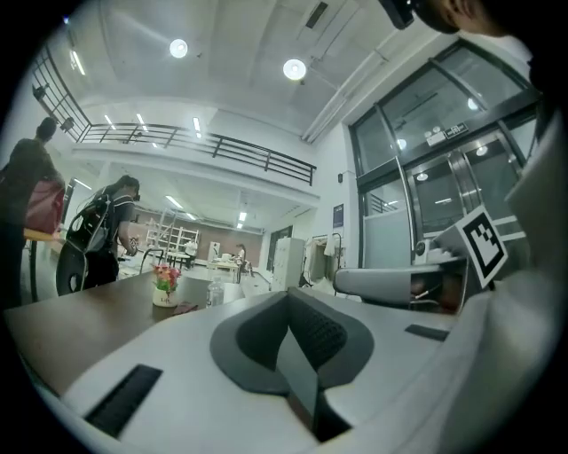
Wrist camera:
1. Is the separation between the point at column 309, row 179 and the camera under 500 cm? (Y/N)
Y.
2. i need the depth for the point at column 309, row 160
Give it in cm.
372.1 cm.
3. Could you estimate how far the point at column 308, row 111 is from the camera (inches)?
122.8 in.
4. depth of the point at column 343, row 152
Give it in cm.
265.5 cm.
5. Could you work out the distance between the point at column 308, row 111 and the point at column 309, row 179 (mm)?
2042 mm.
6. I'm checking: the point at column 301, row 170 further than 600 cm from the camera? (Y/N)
N.
